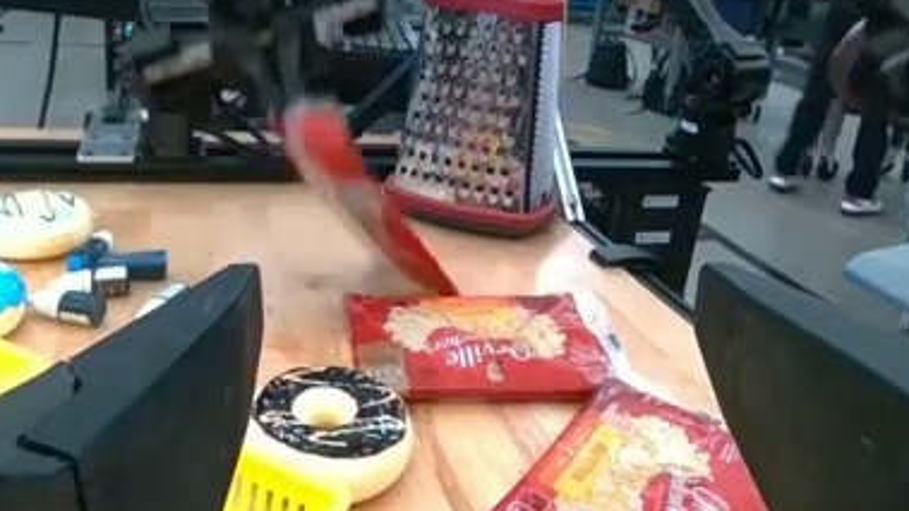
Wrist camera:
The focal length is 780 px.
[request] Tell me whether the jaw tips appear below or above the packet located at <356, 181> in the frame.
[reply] below
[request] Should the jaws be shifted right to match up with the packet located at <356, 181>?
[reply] no
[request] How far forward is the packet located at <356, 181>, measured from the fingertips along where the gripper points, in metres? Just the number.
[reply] 0.360
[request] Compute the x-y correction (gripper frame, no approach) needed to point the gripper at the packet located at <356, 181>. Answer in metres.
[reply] left: 0.043 and down: 0.128
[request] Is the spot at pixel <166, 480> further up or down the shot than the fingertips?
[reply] down
